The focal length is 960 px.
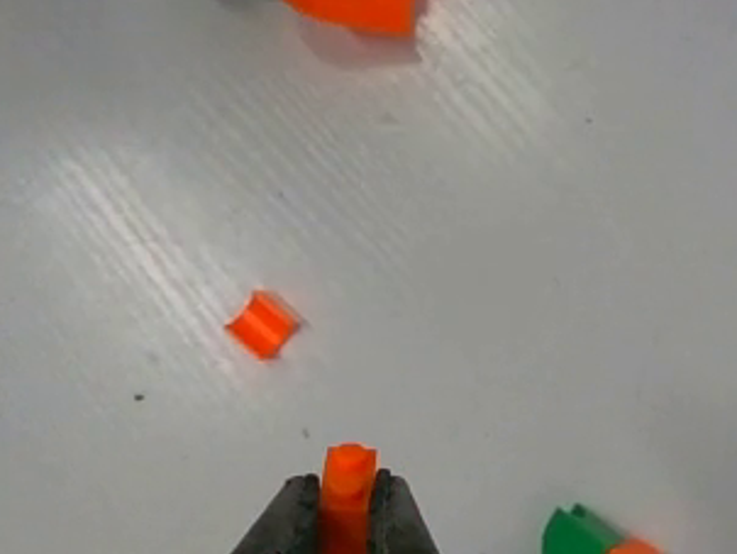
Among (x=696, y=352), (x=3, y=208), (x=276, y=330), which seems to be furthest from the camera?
(x=3, y=208)

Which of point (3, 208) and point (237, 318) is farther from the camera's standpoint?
point (3, 208)

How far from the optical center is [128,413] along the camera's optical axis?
0.313 meters

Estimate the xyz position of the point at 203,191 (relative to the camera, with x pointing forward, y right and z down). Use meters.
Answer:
(0.311, -0.053, -0.027)

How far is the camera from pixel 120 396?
31.4cm

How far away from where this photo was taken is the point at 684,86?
0.931 feet

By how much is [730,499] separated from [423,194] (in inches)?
5.08

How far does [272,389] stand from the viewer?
30.4cm

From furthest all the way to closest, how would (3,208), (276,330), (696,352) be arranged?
(3,208)
(276,330)
(696,352)

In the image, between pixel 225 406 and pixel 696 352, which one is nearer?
pixel 696 352

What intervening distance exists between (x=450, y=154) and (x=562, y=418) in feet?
0.284

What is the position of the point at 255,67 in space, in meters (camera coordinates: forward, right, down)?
(0.310, -0.036, -0.065)

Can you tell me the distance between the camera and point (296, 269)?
0.304 m

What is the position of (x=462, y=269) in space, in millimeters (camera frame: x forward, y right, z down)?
(294, 29, -2)

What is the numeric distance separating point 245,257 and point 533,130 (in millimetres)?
97

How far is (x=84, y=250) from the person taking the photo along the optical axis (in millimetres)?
319

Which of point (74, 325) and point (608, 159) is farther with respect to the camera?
point (74, 325)

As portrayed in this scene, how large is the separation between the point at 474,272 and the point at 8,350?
158 millimetres

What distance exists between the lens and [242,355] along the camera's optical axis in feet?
1.006

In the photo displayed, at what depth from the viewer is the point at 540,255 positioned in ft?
0.950

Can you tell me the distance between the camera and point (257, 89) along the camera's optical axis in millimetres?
309

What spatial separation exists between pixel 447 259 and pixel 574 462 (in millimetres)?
72
